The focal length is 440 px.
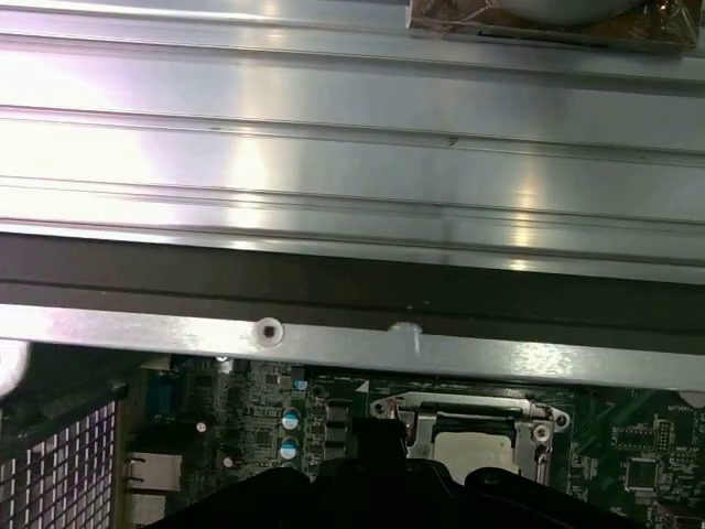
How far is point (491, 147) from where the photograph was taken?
257mm

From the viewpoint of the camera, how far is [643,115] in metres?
0.254

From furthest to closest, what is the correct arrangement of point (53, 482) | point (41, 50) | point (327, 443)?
point (41, 50), point (327, 443), point (53, 482)

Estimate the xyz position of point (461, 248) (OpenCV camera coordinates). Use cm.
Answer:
(6.5, -1.3, 25.9)

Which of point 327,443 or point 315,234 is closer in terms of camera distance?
point 327,443

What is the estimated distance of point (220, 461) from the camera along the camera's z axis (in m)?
0.225

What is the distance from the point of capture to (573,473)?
22.9cm

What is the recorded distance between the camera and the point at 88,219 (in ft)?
0.825

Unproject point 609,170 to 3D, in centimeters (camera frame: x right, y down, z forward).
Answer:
(15.3, -5.9, 25.7)

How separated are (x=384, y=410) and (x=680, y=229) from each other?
8.03 inches

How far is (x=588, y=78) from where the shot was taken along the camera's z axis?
25.4 centimetres

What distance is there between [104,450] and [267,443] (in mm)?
77

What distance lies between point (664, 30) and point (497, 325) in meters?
0.267

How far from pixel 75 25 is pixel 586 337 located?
0.997 ft

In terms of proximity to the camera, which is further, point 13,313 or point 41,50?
point 41,50

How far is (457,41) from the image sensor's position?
0.827 feet

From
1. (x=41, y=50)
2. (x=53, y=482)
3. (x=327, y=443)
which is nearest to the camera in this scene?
(x=53, y=482)

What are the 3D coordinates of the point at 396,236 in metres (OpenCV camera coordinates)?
(0.026, -0.020, 0.257)

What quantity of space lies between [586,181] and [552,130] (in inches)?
1.43

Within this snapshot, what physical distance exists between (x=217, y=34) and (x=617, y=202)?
0.836 feet

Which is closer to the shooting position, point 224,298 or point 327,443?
point 224,298

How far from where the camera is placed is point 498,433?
8.72 inches

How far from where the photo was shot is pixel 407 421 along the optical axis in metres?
0.223
